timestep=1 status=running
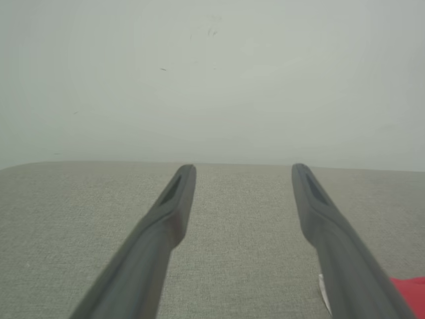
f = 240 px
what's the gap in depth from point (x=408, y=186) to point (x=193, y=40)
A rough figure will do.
roughly 12cm
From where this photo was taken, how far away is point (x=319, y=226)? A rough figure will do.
roughly 7cm
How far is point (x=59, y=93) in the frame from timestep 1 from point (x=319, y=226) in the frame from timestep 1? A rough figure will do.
roughly 68cm
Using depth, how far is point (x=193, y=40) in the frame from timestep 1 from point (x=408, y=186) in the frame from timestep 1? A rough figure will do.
roughly 56cm
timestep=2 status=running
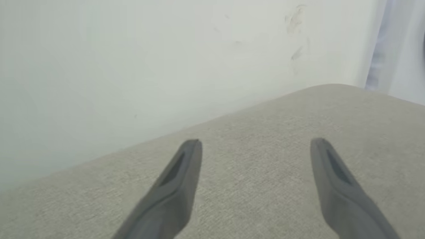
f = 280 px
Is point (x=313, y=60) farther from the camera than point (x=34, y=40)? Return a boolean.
true
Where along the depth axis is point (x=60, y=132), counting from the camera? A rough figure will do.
roughly 44cm
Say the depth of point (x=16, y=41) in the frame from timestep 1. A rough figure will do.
roughly 56cm
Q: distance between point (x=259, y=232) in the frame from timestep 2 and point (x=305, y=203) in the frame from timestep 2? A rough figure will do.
roughly 5cm
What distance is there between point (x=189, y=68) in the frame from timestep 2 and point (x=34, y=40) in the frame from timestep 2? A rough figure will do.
roughly 23cm
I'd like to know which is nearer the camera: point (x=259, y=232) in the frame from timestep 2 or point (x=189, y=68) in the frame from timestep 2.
point (x=259, y=232) in the frame from timestep 2
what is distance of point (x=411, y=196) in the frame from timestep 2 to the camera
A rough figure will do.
roughly 22cm
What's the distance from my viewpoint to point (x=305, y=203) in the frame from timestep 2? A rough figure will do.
roughly 22cm
